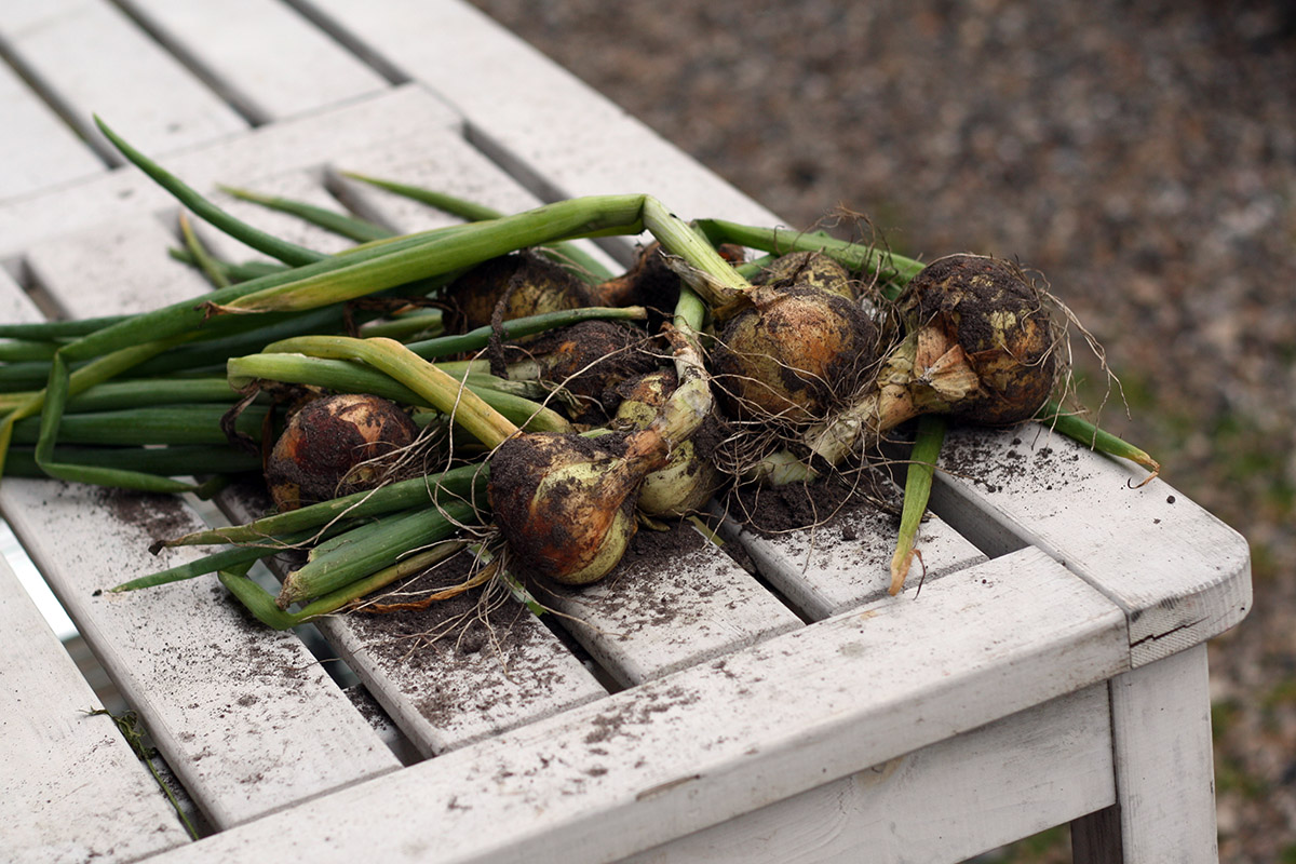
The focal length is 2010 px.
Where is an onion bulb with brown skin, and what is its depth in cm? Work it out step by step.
Location: (590, 481)
Opposite edges: (512, 553), (704, 375)
Span in the image = √((704 − 512)² + (553 − 375)²) = 262 px
Physical span ≈ 10.0 cm
Depth = focal length × physical span / span in the image = 2010 × 10.0 / 262 = 76.7 cm
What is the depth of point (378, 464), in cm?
80.1
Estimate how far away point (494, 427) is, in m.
0.79
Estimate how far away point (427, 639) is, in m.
0.78
